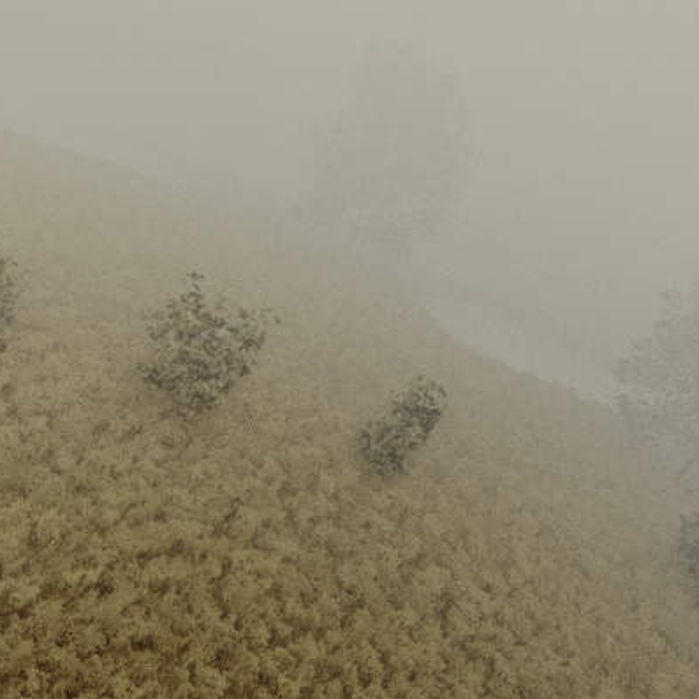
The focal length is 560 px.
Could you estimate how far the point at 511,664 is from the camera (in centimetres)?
1349

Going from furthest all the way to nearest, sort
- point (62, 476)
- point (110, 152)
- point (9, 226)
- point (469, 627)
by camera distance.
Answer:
point (110, 152) → point (9, 226) → point (469, 627) → point (62, 476)

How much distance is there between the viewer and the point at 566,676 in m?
14.7

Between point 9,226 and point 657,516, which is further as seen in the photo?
point 657,516

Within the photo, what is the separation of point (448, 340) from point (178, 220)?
19.4 metres

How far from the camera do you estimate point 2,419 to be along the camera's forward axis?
40.7 feet

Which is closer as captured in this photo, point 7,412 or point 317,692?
point 317,692

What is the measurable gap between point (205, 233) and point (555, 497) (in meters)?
23.8

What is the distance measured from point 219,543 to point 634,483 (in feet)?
80.3

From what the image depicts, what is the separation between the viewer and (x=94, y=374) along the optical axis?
15.3 metres

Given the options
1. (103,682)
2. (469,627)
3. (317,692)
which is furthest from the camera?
(469,627)

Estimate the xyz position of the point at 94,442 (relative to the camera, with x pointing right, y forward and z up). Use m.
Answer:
(-5.93, 12.94, -2.11)

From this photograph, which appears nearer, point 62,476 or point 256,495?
point 62,476

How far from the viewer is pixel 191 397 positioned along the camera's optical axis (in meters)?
15.1

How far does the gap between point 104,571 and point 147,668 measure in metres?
2.07

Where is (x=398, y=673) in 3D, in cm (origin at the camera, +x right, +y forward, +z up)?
(92, 1201, -635)

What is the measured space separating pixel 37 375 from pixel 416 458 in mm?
12787

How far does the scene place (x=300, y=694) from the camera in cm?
1046

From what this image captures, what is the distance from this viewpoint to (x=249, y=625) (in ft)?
36.0

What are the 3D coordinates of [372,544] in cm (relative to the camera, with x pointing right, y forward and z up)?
(52, 1506, -491)
